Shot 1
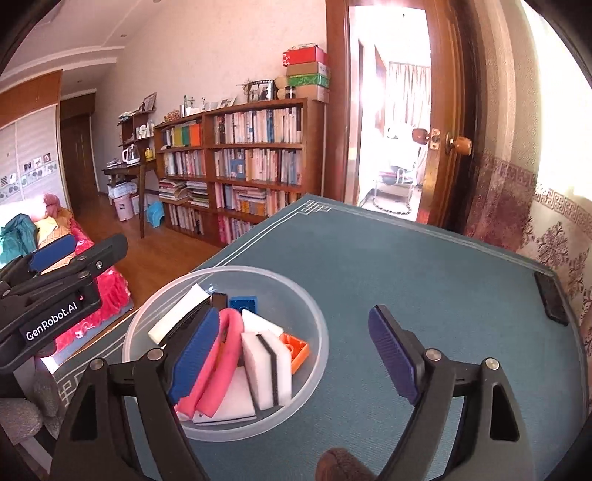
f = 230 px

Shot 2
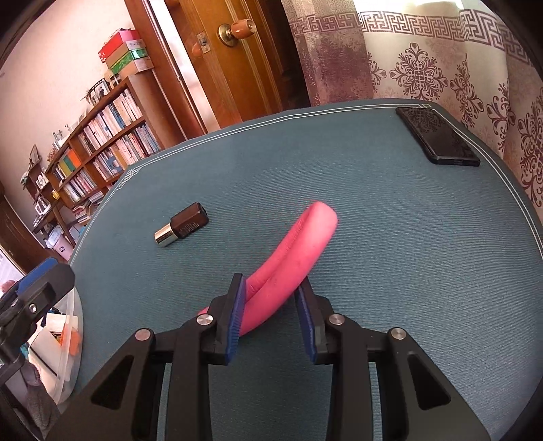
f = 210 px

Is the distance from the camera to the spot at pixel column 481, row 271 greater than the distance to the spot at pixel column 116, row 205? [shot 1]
No
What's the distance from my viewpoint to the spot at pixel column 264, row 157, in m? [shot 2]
That's 0.26 m.
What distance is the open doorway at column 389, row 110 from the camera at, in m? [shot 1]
The camera is 3.48 m from the open doorway at column 389, row 110.
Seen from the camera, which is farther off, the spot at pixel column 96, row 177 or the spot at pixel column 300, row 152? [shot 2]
The spot at pixel column 96, row 177 is farther.
